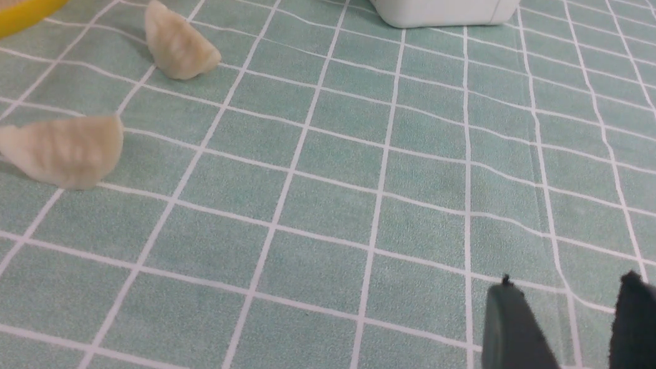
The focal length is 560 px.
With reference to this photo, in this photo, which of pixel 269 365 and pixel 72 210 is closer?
pixel 269 365

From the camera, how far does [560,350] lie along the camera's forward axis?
0.25 m

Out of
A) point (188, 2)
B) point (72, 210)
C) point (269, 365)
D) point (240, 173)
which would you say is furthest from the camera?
point (188, 2)

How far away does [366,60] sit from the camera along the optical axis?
1.292 ft

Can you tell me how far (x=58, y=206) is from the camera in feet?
0.85

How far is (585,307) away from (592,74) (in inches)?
9.48

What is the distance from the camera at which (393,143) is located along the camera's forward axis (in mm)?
333

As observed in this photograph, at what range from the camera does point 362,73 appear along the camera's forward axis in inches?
15.04

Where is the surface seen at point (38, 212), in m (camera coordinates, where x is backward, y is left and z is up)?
(-0.254, 0.127, -0.012)

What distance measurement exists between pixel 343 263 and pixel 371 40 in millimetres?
210

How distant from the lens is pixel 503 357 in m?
0.09

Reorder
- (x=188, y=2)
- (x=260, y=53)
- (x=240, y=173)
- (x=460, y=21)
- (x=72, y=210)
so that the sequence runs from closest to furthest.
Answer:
1. (x=72, y=210)
2. (x=240, y=173)
3. (x=260, y=53)
4. (x=188, y=2)
5. (x=460, y=21)

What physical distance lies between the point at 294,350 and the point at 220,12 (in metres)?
0.27

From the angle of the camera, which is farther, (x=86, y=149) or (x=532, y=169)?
(x=532, y=169)

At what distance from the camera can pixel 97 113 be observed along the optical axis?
1.004ft

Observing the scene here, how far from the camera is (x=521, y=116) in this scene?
37.9cm

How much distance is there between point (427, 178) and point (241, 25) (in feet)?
0.58

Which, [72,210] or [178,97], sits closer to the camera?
[72,210]

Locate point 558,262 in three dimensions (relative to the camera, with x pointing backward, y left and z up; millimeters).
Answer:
(-287, -118, -40)

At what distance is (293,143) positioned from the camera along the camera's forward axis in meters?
0.32

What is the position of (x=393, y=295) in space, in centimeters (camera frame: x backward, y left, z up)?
(-25.4, -2.9, -5.0)

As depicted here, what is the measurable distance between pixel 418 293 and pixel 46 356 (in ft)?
0.50

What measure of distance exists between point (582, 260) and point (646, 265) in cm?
3.8
